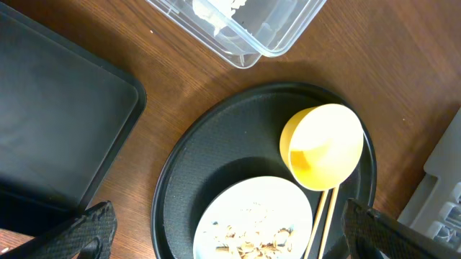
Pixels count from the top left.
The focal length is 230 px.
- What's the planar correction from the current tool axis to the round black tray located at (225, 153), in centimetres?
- left by 0.8cm / down by 9.7cm
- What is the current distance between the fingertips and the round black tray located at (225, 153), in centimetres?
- approximately 22.5cm
